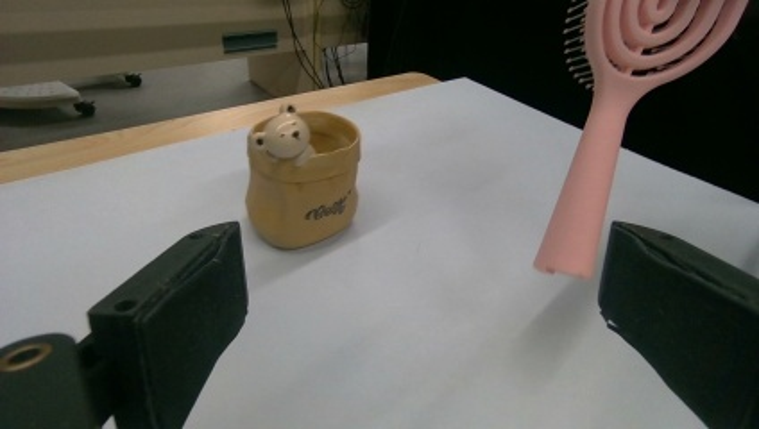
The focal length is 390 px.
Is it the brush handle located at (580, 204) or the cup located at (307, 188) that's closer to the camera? The nearer one is the brush handle.
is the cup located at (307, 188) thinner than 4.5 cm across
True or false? false
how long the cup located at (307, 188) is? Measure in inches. Probably 4.0 in.
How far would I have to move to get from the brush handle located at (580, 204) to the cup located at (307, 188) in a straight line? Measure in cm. Estimated: 16.4 cm.
